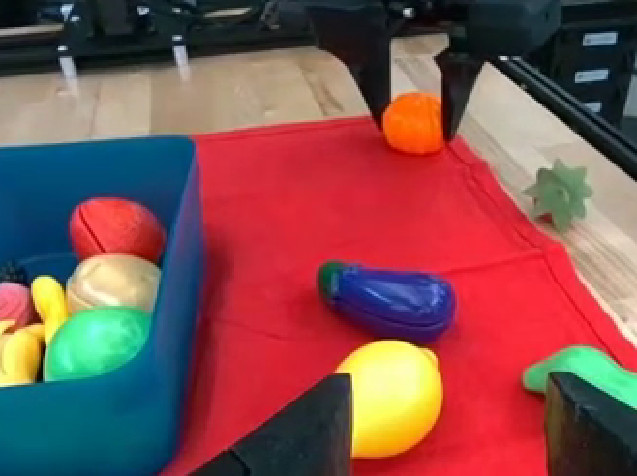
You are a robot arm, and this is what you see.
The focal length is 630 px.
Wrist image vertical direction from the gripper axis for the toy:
up
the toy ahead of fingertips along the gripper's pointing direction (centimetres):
36.5
